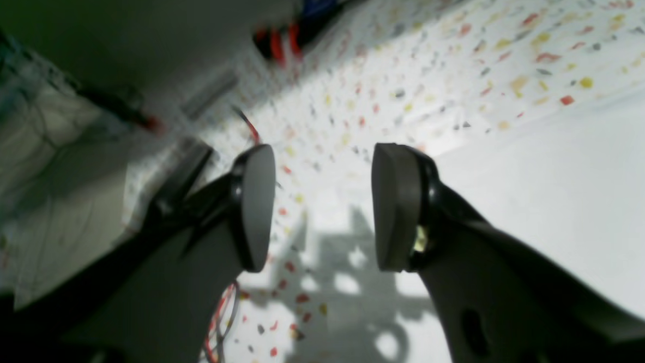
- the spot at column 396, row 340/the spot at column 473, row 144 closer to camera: The spot at column 396, row 340
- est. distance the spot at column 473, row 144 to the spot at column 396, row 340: 19.9cm
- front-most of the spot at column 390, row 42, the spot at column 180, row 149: The spot at column 390, row 42
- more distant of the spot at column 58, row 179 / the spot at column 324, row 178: The spot at column 58, row 179
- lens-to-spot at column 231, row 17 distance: 52.3cm
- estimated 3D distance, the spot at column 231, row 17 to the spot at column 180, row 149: 24.7cm
